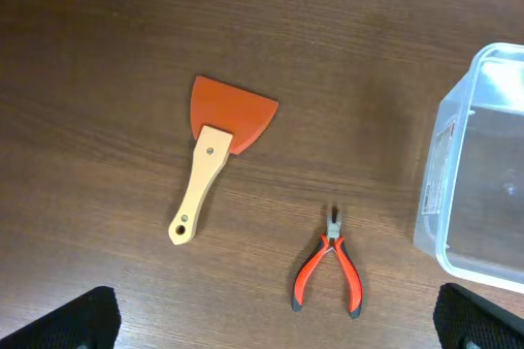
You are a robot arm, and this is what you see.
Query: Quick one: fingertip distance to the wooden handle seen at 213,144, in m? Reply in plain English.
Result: Estimated at 0.282 metres.
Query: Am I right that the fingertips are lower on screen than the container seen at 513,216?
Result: Yes.
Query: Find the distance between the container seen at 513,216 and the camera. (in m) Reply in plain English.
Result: Somewhere near 0.341 metres.
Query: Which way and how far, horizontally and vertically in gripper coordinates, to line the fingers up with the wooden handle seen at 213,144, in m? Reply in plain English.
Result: It's 0.071 metres left and 0.047 metres down.
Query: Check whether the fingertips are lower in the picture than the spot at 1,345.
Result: No.
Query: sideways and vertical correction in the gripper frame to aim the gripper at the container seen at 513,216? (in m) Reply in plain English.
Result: You'd move 0.241 metres right and 0.107 metres down.
